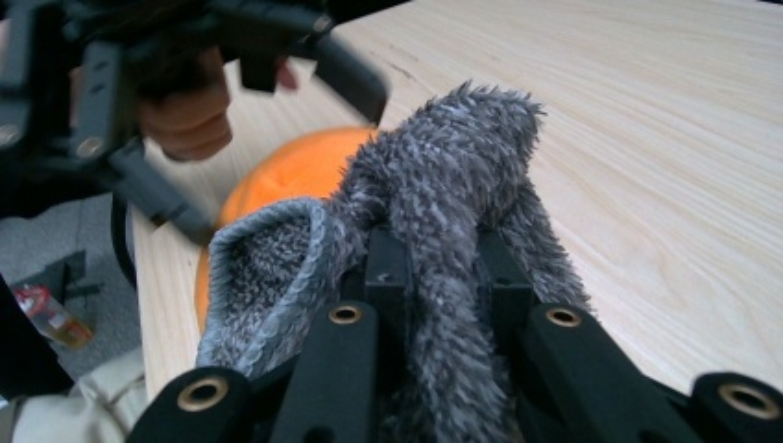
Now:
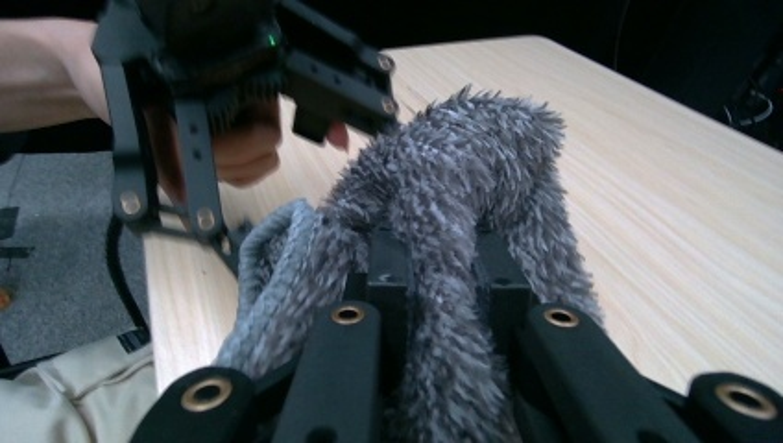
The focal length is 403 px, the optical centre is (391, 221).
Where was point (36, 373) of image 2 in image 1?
[78, 386]
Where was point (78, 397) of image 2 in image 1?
[111, 402]
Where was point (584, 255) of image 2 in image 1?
[592, 175]
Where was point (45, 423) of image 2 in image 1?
[80, 427]
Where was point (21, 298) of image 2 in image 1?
[100, 329]
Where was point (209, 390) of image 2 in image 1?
on the gripper
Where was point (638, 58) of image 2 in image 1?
out of view
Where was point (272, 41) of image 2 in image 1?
out of view
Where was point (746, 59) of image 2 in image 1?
out of view
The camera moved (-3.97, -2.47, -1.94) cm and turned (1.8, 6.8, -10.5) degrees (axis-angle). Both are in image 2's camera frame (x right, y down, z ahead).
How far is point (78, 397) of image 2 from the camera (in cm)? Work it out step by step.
Match in image 1: (111, 402)
Lens distortion: small
With the camera's turn undone = (111, 402) rotated by (-1.8, -6.8, 10.5) degrees = (-6, 372)
Parallax in x = -6 - 78 = -84 px
Pixels from centre = -6 - 391 = -397 px
Depth = (focal length × move right - pixels from centre × move ahead) / parallax = (403 × (-3.97) - (-397) × (-1.94)) / (-84) = (-1599.91 - 770.18) / (-84) = -2370.09 / (-84) = 28.2 cm
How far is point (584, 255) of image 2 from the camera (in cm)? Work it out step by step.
Match in image 1: (592, 175)
Lens distortion: small
With the camera's turn undone = (592, 175) rotated by (-1.8, -6.8, 10.5) degrees = (539, 221)
Parallax in x = 539 - 584 = -45 px
Pixels from centre = 539 - 391 = 148 px
Depth = (focal length × move right - pixels from centre × move ahead) / parallax = (403 × (-3.97) - 148 × (-1.94)) / (-45) = (-1599.91 - (-287.12)) / (-45) = -1312.79 / (-45) = 29.2 cm
